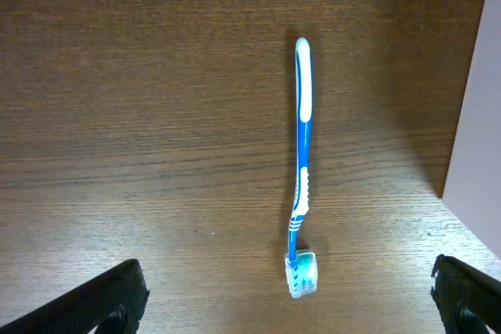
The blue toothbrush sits 14.3 cm from the gripper's fingertips.
